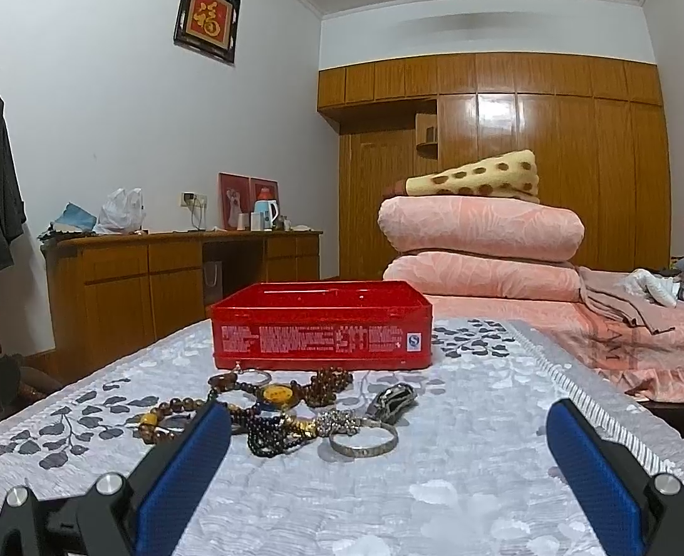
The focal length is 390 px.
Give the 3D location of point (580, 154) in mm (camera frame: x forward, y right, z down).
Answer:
(2877, 2112, -1157)

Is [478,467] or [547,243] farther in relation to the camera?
[547,243]

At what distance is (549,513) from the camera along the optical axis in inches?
6.00

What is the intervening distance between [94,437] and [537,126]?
3722 mm

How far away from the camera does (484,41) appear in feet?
10.314

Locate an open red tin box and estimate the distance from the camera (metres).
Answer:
(321, 333), 0.403 metres

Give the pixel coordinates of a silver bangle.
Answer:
[363,442]

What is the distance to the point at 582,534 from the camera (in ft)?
0.421

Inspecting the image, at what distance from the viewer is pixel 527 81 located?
299.7cm

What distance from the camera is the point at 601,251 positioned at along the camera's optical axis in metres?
2.877

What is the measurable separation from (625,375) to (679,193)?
115.05 inches

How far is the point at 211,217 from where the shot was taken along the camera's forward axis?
2.689 metres

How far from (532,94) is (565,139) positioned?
537 millimetres

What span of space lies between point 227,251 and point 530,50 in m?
3.306

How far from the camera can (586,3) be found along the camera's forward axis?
262.6cm

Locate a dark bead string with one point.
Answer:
(271,437)

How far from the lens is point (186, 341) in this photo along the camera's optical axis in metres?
0.515

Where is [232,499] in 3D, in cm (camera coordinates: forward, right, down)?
(18.5, -6.6, 12.3)

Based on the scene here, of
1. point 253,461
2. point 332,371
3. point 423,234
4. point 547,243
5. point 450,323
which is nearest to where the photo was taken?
point 253,461
